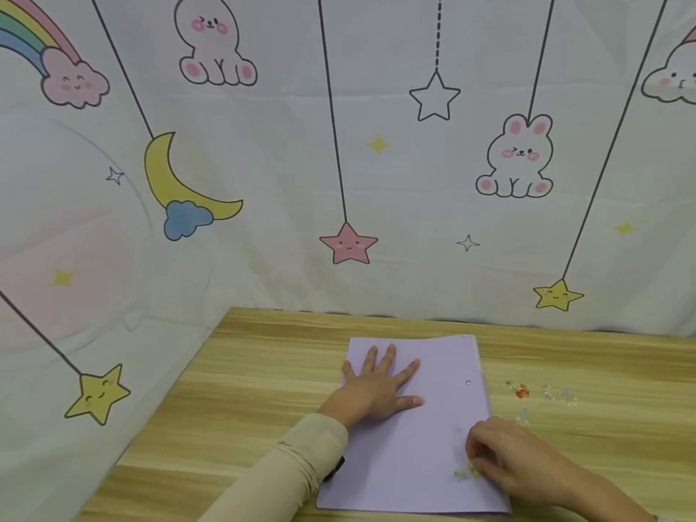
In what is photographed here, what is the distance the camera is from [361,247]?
654 millimetres

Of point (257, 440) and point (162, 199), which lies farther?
point (162, 199)

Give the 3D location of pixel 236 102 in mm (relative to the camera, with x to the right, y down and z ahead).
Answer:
(-161, -260, 548)

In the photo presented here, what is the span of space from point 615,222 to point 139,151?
0.739 metres

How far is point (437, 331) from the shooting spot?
70.5 cm

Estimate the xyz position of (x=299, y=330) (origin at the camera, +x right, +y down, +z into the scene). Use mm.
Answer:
(-97, 159, 750)

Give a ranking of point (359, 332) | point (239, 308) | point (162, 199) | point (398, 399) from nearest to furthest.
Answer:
point (398, 399), point (162, 199), point (359, 332), point (239, 308)

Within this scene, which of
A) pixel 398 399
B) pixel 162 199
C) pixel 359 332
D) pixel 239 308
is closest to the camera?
pixel 398 399

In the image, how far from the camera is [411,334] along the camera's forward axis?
70.6cm

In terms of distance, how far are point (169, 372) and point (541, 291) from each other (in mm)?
689

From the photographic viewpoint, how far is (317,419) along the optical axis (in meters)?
0.445

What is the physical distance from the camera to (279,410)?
60.2 centimetres

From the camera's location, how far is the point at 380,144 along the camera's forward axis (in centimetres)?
52.5

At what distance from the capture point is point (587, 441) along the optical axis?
1.600 ft

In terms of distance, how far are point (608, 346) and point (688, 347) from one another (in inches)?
6.23

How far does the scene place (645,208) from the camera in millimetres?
489

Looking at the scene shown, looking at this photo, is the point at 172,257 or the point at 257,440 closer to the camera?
the point at 257,440

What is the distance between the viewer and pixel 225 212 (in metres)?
0.671

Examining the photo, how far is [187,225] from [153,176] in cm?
10.7

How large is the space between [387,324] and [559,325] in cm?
35.2

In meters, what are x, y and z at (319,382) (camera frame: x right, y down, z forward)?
(-0.049, 0.238, 0.641)

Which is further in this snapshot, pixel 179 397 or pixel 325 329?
pixel 325 329

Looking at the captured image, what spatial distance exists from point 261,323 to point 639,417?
2.314ft
